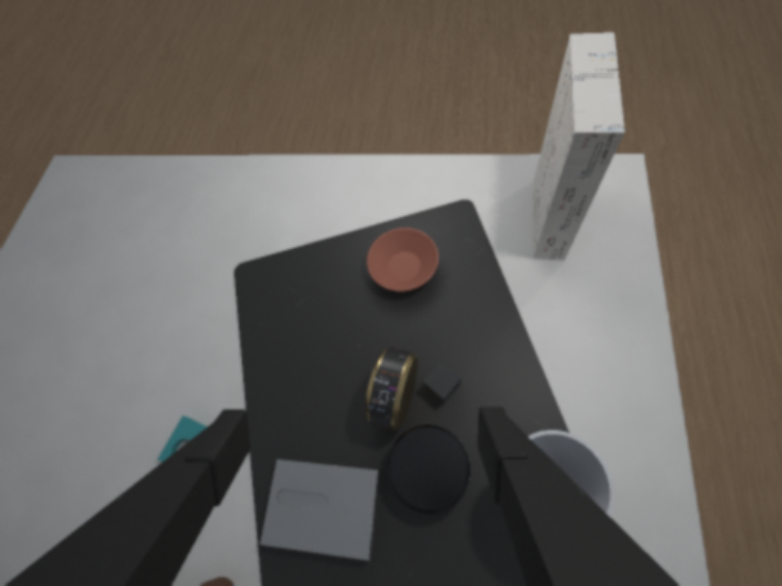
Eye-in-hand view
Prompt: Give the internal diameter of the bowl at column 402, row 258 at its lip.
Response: 0.09 meters

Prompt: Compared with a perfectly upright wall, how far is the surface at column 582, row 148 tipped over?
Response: 0°

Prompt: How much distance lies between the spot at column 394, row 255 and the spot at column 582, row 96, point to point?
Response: 0.29 meters

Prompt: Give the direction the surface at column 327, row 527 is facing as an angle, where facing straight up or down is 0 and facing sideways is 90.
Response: 0°

